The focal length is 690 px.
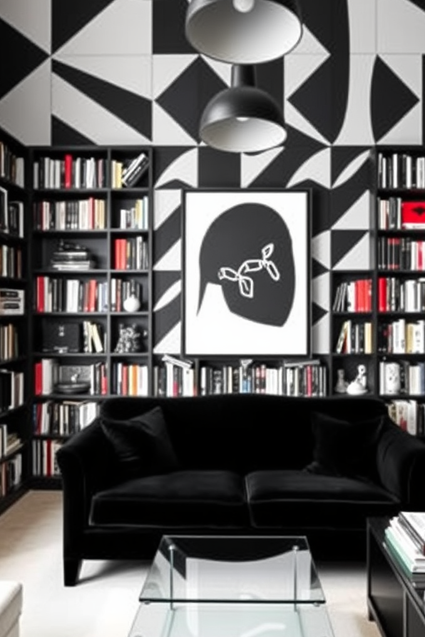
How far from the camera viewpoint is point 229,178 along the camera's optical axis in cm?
555

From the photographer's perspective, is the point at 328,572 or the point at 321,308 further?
the point at 321,308

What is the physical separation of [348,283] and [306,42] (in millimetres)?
1986

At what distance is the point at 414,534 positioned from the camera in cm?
250

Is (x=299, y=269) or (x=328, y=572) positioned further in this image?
(x=299, y=269)

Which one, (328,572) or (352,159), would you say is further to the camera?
(352,159)

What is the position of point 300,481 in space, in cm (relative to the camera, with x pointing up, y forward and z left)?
(-88, 375, -47)

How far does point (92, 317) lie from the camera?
18.6ft

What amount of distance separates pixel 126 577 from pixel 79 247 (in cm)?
278

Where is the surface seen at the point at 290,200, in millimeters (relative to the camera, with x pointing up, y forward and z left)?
(937, 5464, -621)

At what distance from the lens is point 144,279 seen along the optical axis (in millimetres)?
5627

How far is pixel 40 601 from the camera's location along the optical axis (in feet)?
11.1

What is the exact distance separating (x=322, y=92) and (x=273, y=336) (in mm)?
2016

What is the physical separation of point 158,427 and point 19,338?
1846 millimetres

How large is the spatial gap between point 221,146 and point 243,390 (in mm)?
2482

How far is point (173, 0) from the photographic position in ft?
18.4

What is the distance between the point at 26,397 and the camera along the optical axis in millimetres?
5495

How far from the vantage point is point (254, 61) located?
2147 millimetres

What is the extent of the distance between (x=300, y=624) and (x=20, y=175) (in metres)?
4.04

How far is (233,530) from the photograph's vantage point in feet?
11.7

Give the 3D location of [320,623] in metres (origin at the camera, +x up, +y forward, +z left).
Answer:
(-1.07, 2.45, -0.38)
